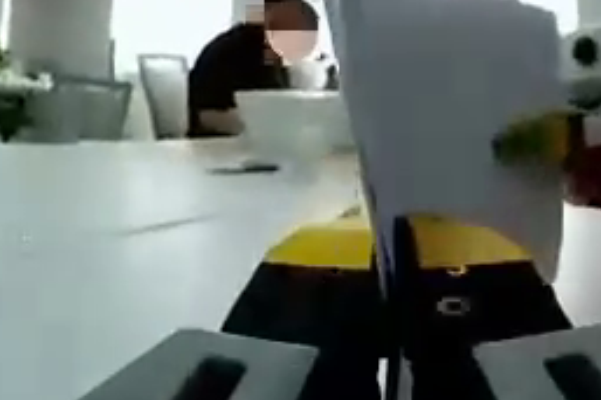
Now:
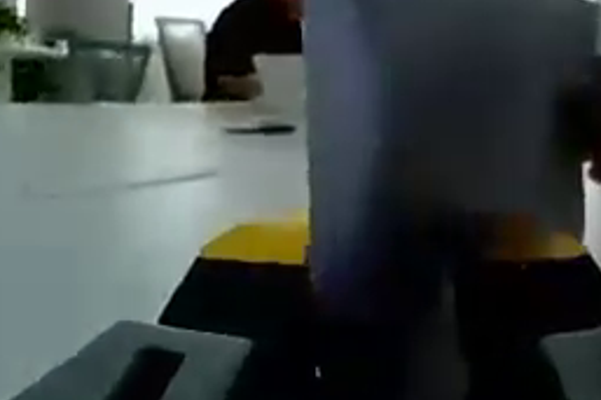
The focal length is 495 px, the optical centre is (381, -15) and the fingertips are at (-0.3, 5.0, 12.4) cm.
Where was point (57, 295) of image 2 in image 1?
[63, 340]
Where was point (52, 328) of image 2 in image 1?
[59, 374]
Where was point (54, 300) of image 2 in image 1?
[59, 347]
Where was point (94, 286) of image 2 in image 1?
[97, 330]
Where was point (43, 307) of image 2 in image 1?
[48, 354]
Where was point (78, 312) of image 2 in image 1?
[82, 354]
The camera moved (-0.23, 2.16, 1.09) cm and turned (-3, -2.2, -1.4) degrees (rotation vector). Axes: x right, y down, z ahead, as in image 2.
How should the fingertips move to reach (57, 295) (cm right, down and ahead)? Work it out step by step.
Match in image 1: (63, 340)
Lens distortion: too large to triangulate
Depth by eye ≈ 21.1 cm
Right of the camera ≈ -20.2 cm
Down from the camera ≈ 19.3 cm
Offset = (right, down, depth) - fingertips = (-20.2, 19.3, 21.1) - (-0.3, 5.0, 12.4) = (-19.9, 14.3, 8.7) cm
Between the fingers? no
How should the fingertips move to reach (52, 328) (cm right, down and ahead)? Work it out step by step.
Match in image 1: (59, 374)
Lens distortion: too large to triangulate
Depth by eye ≈ 17.6 cm
Right of the camera ≈ -18.2 cm
Down from the camera ≈ 19.0 cm
Offset = (right, down, depth) - fingertips = (-18.2, 19.0, 17.6) - (-0.3, 5.0, 12.4) = (-17.9, 14.0, 5.2) cm
Between the fingers? no
